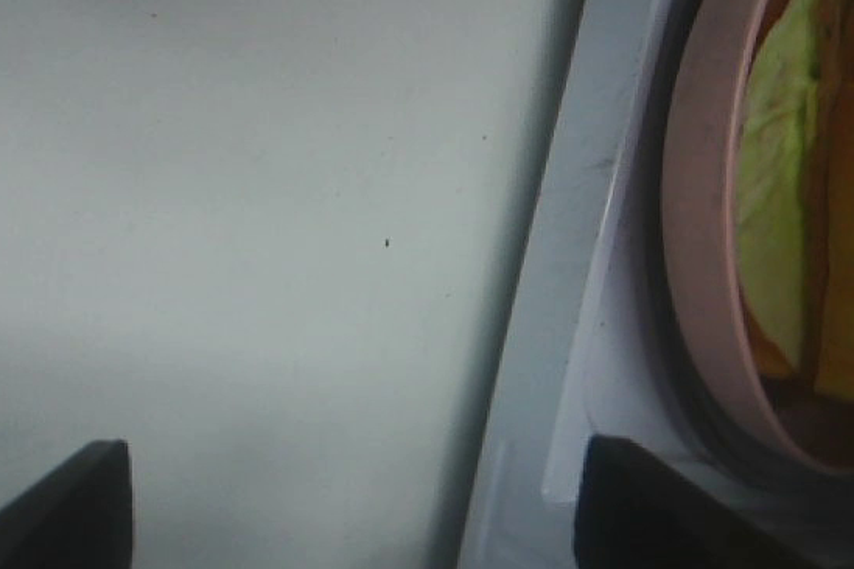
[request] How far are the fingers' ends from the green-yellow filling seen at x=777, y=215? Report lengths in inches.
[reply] Around 7.3 inches to the green-yellow filling seen at x=777, y=215.
